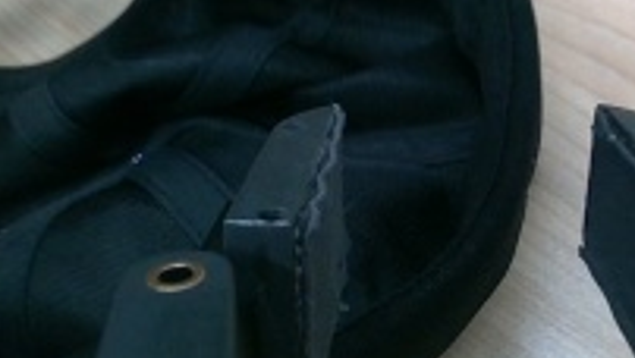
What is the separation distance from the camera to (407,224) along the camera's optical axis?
0.518ft

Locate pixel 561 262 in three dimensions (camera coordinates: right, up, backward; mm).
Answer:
(61, -21, -166)

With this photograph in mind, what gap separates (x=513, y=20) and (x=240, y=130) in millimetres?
80

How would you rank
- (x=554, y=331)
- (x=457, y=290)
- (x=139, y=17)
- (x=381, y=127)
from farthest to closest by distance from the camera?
(x=139, y=17) > (x=381, y=127) > (x=554, y=331) > (x=457, y=290)

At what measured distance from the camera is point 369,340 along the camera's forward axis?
0.323ft

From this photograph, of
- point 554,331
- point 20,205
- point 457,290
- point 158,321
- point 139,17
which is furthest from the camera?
point 139,17

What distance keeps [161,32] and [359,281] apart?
116 mm

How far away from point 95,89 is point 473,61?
0.349 feet

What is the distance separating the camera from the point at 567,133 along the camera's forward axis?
0.607 feet

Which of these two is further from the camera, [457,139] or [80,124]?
[80,124]

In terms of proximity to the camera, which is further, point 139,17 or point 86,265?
point 139,17

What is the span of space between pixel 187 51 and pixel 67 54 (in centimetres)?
6.3

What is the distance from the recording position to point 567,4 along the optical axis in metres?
0.211

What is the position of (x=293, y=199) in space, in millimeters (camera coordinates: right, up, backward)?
(-2, -2, -77)

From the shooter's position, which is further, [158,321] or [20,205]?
[20,205]

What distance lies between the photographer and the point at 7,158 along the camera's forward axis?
20.6 cm

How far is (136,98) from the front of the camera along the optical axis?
201mm

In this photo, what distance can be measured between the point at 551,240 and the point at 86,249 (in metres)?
0.114

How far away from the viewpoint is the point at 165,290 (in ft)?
0.232

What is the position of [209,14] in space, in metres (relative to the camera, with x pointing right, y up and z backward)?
(-0.034, 0.053, -0.220)

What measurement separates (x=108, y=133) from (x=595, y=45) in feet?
0.482

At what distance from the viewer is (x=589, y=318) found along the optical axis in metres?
0.157

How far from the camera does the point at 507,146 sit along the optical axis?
12.5cm
